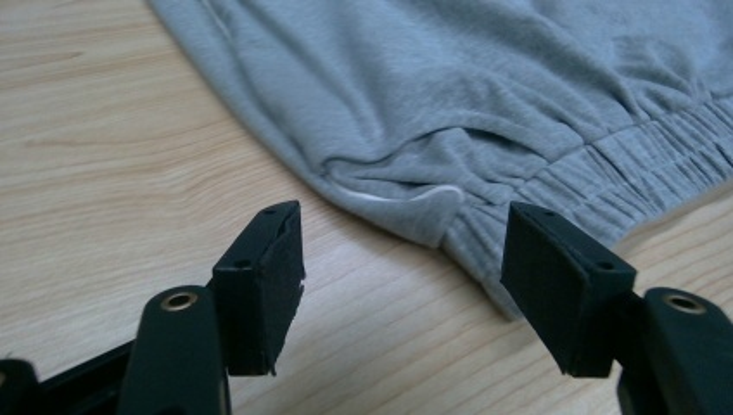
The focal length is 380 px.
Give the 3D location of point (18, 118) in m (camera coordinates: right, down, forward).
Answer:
(-0.151, -0.039, 0.161)

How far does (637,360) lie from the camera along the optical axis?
6.3 cm

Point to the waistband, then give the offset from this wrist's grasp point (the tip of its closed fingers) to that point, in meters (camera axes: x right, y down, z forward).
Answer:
(623, 170), offset (0.109, -0.025, 0.058)

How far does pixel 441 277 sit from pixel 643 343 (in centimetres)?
8.4

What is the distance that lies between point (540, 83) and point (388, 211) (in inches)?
4.31

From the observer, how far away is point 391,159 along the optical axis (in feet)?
0.532

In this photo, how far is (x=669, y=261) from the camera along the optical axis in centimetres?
15.9

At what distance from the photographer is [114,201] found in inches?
5.70

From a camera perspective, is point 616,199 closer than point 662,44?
Yes

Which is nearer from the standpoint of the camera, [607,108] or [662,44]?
[607,108]

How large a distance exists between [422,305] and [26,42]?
9.14 inches

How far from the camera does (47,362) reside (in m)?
0.112

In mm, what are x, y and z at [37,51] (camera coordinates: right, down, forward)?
(-165, -79, 186)

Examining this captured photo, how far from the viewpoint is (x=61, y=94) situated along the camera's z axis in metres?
0.172

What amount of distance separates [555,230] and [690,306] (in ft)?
0.085

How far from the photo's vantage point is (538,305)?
0.271 ft

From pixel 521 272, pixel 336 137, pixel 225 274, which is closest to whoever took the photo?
pixel 225 274

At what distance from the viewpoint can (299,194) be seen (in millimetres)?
157
